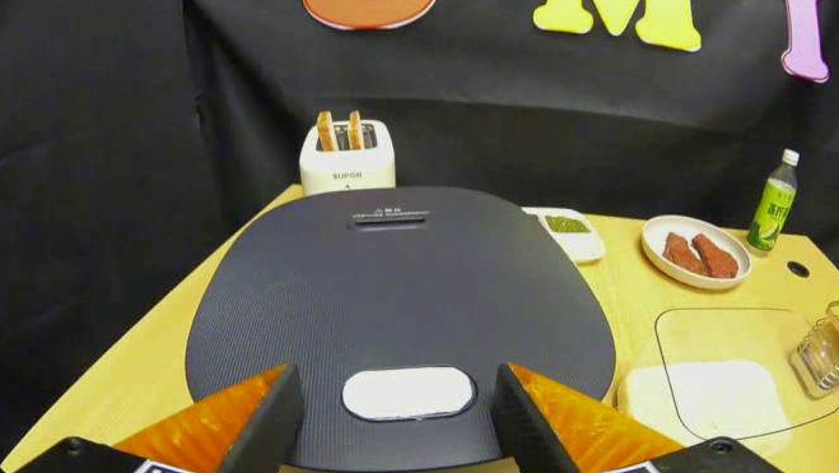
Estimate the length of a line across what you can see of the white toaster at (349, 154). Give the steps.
Actual size ≈ 12.0 cm
Opposite edges: (299, 160), (394, 150)
Size in the image = √((394 − 299)² + (160 − 150)²) = 96 px
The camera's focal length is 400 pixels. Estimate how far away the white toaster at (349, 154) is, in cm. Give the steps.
Depth = focal length × actual size ÷ size in the image = 400 × 12.0 ÷ 96 = 50.0 cm
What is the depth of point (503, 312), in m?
0.173
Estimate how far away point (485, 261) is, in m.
0.207
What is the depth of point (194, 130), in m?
0.758
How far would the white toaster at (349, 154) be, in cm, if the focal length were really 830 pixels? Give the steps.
Depth = focal length × actual size ÷ size in the image = 830 × 12.0 ÷ 96 = 103.8 cm
